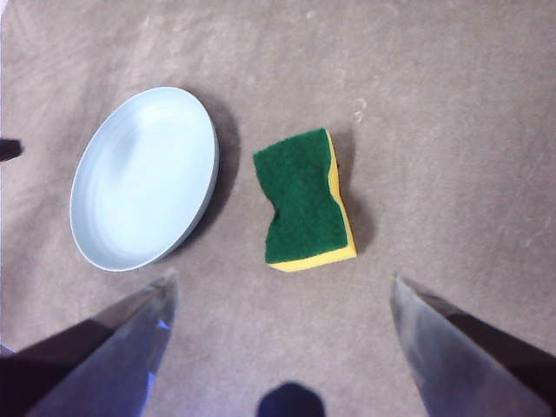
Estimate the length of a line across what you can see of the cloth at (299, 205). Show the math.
Physical span ~ 10.4 cm
Edges: (285, 139), (313, 266)
Span in pixels = sqrt((313 - 285)**2 + (266 - 139)**2) = 130 px
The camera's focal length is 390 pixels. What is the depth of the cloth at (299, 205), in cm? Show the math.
Depth = focal length * physical span / span in pixels = 390 * 10.4 / 130 = 31.2 cm
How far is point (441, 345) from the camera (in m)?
0.083
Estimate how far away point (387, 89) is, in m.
0.325
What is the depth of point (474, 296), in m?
0.255
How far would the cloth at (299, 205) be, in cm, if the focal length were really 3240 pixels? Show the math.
Depth = focal length * physical span / span in pixels = 3240 * 10.4 / 130 = 259.2 cm
